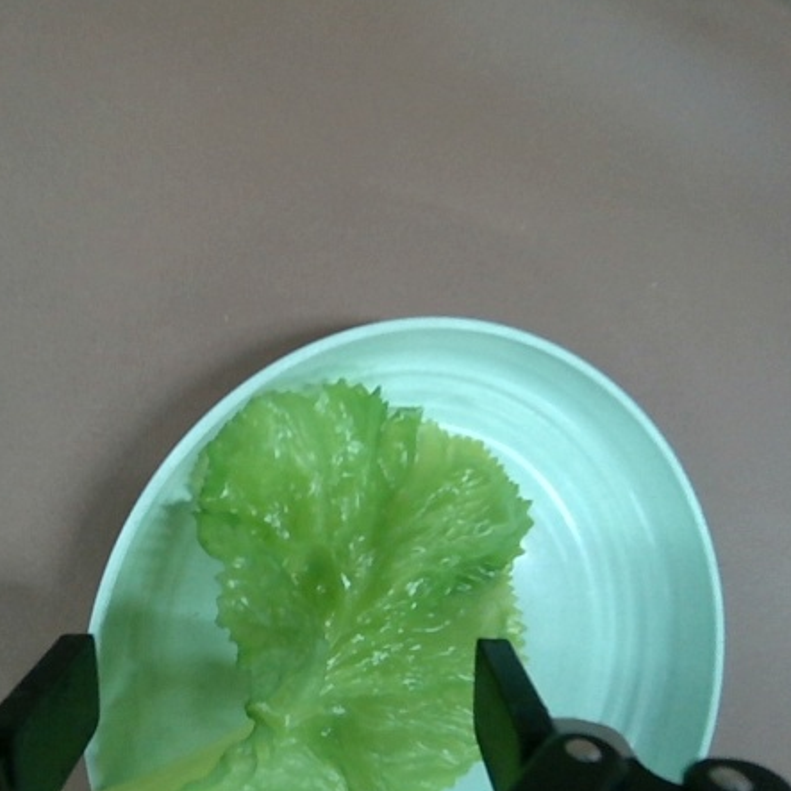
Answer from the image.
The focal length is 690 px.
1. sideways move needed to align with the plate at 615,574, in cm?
Best guess: 11 centimeters to the right.
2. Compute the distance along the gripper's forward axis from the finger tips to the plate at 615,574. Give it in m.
The plate at 615,574 is 0.07 meters ahead.
